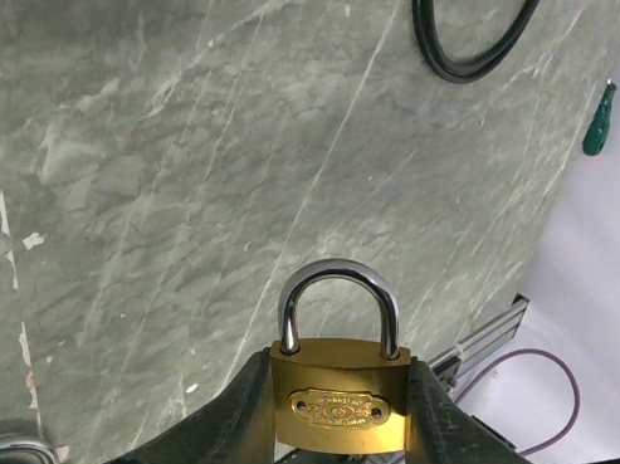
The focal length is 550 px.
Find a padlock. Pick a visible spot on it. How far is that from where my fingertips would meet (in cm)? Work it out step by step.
Where the fingertips would meet: pixel (348, 369), depth ≈ 14.9 cm
Padlock: pixel (340, 377), depth ≈ 13.8 cm
Forward = object depth - fingertip depth = 13.8 - 14.9 = -1.1 cm
Right of the fingertips ≈ -0.2 cm
Down from the fingertips ≈ 0.1 cm
Straight-line distance = √(forward² + right² + down²) = √((-1.1)² + (-0.2)² + 0.1²) = 1.1 cm
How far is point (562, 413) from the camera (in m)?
0.826
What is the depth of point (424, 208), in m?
0.426
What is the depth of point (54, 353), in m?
0.242
